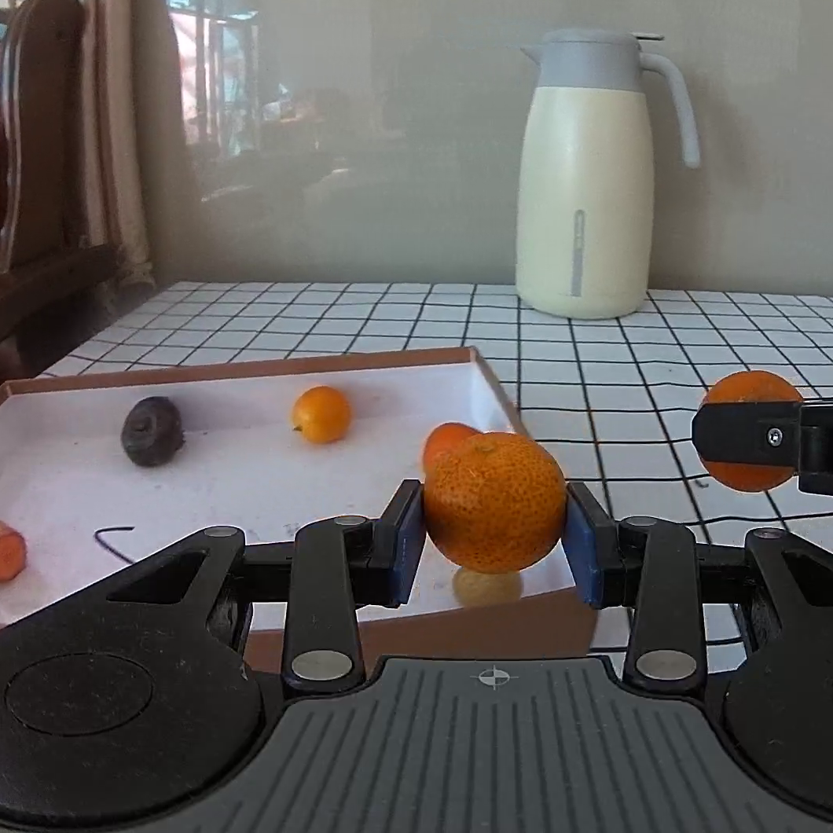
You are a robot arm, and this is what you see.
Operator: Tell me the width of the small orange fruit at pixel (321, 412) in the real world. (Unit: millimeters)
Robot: About 36 mm.
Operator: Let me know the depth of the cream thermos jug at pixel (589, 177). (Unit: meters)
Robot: About 0.499 m.
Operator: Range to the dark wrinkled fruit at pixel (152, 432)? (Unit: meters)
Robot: About 0.298 m.
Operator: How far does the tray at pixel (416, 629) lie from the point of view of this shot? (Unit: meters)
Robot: About 0.171 m.
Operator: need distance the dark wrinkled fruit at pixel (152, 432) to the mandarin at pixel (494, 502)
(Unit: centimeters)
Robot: About 26.0 cm.
